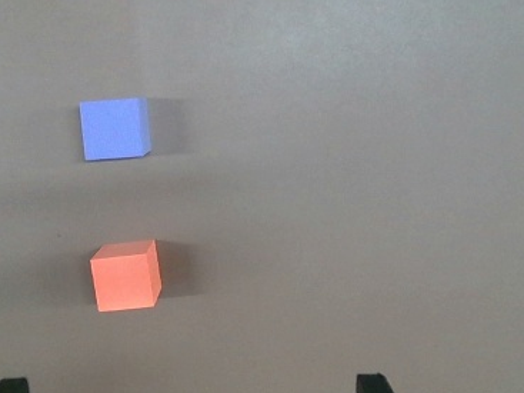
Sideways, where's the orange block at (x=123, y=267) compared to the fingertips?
It's 9.9 cm to the left.
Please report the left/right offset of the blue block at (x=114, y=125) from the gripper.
10.3 cm to the left to line up with the blue block at (x=114, y=125).
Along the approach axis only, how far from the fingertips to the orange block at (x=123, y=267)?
Estimated 41.9 cm.
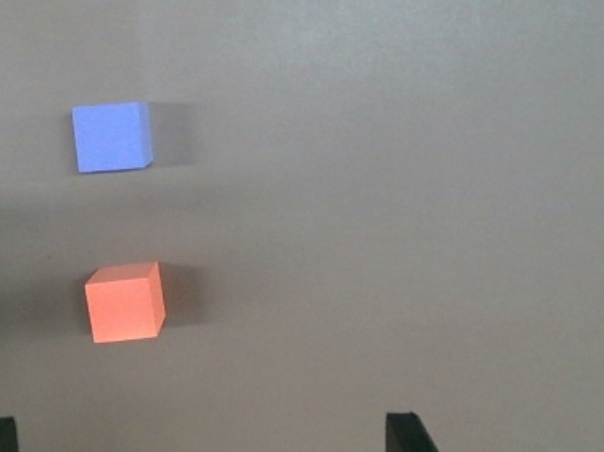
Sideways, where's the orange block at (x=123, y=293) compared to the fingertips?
It's 9.9 cm to the left.
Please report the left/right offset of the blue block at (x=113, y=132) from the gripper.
10.3 cm to the left to line up with the blue block at (x=113, y=132).
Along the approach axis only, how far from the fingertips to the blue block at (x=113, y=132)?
Estimated 40.9 cm.
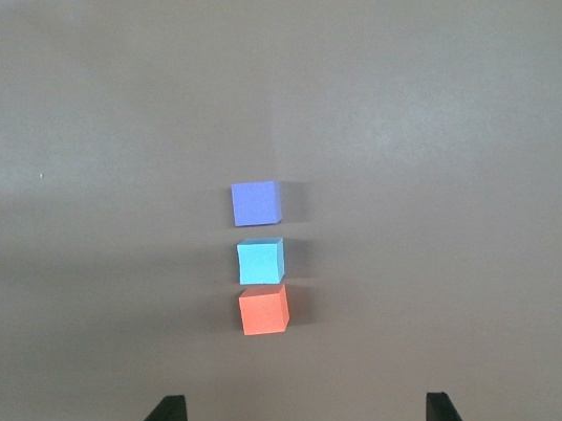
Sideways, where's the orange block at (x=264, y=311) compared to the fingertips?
It's 8.8 cm to the left.
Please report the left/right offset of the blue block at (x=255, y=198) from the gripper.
9.6 cm to the left to line up with the blue block at (x=255, y=198).
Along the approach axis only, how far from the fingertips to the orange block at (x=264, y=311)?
Estimated 43.4 cm.
